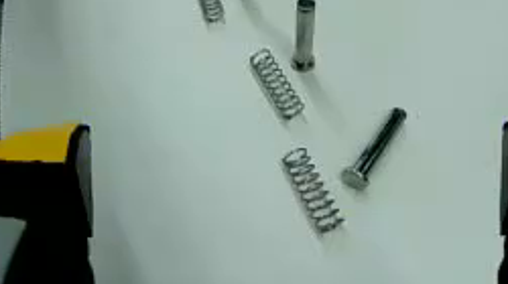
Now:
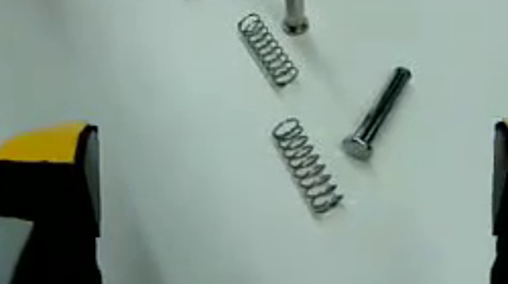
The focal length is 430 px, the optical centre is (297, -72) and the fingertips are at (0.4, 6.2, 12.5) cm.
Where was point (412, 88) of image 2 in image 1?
[406, 128]
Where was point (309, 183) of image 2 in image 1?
[315, 206]
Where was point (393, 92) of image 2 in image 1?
[389, 130]
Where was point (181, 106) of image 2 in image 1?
[194, 129]
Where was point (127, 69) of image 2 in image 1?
[141, 90]
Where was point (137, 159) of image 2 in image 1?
[145, 172]
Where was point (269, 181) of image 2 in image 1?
[274, 204]
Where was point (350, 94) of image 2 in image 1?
[350, 129]
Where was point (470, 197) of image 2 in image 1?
[460, 226]
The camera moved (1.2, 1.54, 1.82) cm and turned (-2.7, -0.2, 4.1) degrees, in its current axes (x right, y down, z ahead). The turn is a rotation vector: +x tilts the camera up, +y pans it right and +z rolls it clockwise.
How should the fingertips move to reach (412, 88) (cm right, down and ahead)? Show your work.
Same point in image 1: (406, 128)
Lens distortion: too large to triangulate
Depth by eye ≈ 22.7 cm
Right of the camera ≈ 6.6 cm
Down from the camera ≈ 9.2 cm
From the fingertips = (right, down, depth) - fingertips = (6.6, 9.2, 22.7) - (0.4, 6.2, 12.5) = (6.2, 3.0, 10.2) cm
Between the fingers? no
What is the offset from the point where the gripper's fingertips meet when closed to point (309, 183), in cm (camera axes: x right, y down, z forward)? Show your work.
Same point in image 1: (315, 206)
Lens distortion: too large to triangulate
Depth by eye ≈ 18.1 cm
Right of the camera ≈ 0.6 cm
Down from the camera ≈ 12.3 cm
From the fingertips = (right, down, depth) - fingertips = (0.6, 12.3, 18.1) - (0.4, 6.2, 12.5) = (0.2, 6.1, 5.6) cm
Between the fingers? no
